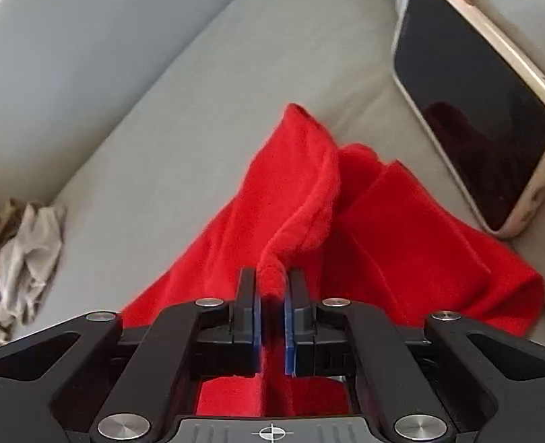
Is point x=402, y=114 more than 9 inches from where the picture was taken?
yep

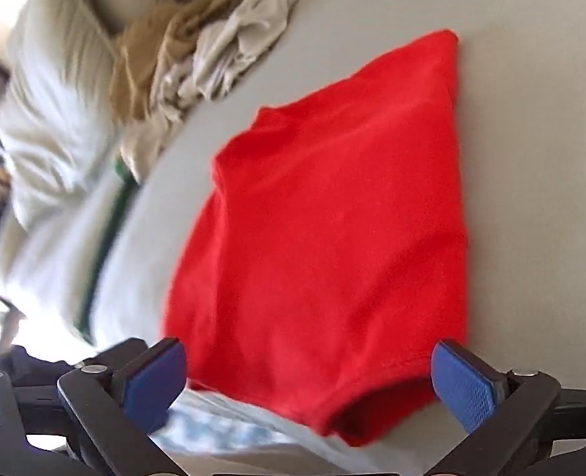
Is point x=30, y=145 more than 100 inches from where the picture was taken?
nope

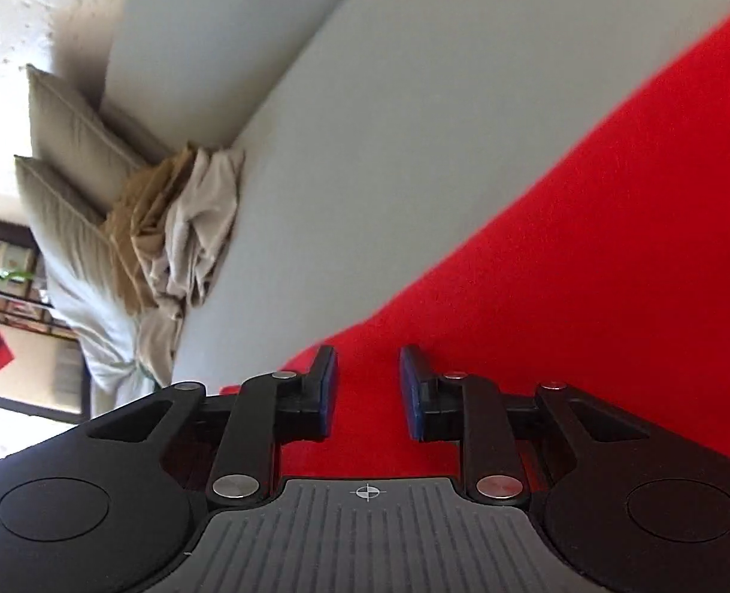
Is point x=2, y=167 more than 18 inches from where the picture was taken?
yep

